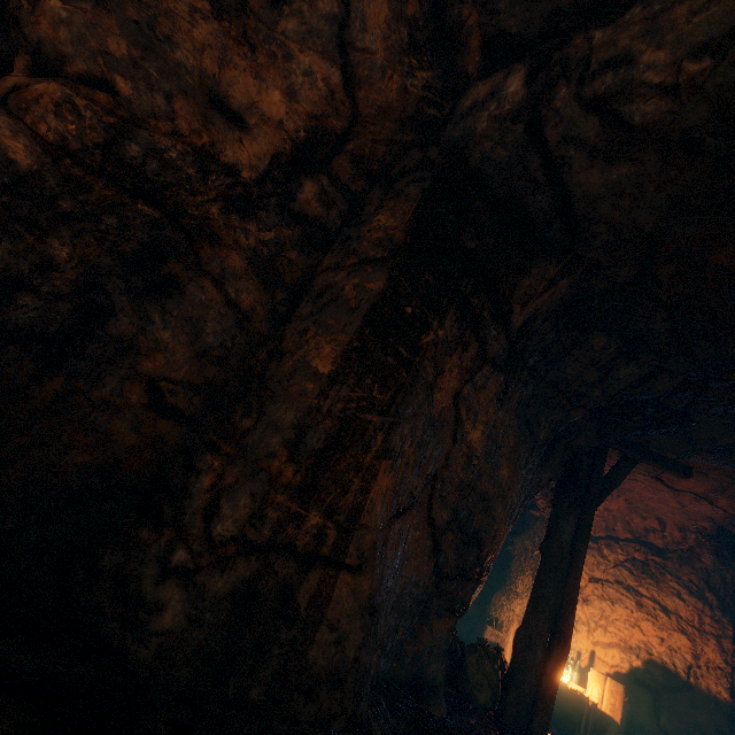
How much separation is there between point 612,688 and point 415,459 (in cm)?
776

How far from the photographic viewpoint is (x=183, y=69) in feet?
9.40

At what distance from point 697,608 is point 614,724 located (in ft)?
9.12

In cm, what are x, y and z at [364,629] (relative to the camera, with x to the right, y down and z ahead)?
(-2, 170, 238)

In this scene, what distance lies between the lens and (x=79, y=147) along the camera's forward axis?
2.35 m

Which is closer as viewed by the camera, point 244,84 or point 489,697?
point 244,84

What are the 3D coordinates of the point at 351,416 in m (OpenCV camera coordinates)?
(-0.11, 0.35, 2.66)

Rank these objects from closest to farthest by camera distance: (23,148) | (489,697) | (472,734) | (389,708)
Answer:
(23,148)
(389,708)
(472,734)
(489,697)

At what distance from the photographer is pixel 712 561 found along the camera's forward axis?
7.45m

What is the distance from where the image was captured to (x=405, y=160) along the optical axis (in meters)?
3.64

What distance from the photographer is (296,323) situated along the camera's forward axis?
10.1 ft

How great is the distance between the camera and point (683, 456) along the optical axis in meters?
5.95

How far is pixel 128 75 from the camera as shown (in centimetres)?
250

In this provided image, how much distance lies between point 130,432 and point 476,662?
4.97 metres

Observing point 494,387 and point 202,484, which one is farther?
point 494,387

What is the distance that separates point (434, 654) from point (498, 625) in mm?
5802

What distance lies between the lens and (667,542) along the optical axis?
8219 mm

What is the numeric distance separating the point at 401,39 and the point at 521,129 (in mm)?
1276

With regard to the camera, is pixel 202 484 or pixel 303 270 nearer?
pixel 202 484

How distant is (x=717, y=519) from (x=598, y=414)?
473 centimetres

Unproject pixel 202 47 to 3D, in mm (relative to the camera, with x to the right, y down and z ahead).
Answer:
(-1317, -2557, 2938)

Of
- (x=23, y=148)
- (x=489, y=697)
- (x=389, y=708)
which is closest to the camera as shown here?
(x=23, y=148)

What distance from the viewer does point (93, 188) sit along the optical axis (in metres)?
2.53
